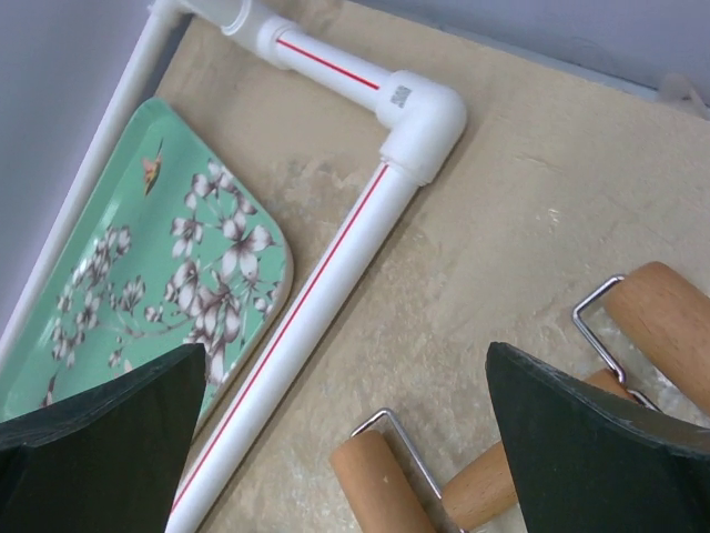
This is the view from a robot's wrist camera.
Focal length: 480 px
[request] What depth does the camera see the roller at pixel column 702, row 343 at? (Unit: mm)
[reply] 161 millimeters
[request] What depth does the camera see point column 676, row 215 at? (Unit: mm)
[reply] 198 millimeters
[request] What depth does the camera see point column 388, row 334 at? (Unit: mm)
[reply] 269 millimeters
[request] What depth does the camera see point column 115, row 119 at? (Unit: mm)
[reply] 500 millimeters
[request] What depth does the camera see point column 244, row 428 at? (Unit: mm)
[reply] 291 millimeters
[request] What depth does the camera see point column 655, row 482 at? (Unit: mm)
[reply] 68 millimeters
